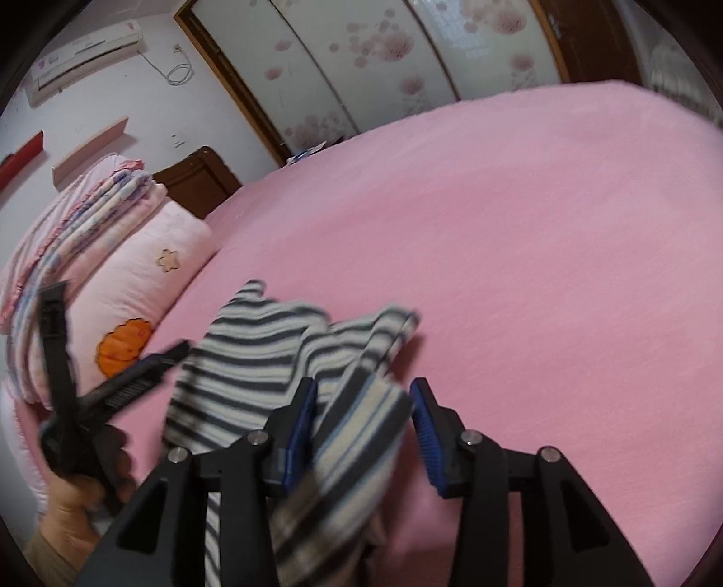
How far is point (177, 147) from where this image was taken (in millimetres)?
1137

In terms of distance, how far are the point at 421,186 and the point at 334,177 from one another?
356mm

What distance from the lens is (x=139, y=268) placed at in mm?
497

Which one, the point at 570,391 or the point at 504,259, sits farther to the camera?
the point at 504,259

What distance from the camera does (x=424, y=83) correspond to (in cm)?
119.2

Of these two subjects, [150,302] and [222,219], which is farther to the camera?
[222,219]

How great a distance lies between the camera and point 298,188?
760mm

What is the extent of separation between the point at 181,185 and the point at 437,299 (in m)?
1.473

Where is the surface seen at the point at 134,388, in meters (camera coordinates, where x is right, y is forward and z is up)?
(-0.146, 0.127, -0.048)

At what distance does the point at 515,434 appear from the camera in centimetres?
11.7

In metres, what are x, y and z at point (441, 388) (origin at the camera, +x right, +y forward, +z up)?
(0.047, 0.158, -0.045)

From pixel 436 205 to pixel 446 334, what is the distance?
0.192 meters

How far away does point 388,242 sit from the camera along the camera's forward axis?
29.7cm

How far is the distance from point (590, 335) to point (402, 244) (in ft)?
0.658

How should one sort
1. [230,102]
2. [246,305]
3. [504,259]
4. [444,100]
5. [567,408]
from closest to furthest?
1. [567,408]
2. [504,259]
3. [246,305]
4. [444,100]
5. [230,102]

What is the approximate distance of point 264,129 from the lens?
1677 mm

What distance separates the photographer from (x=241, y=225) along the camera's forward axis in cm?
80.3
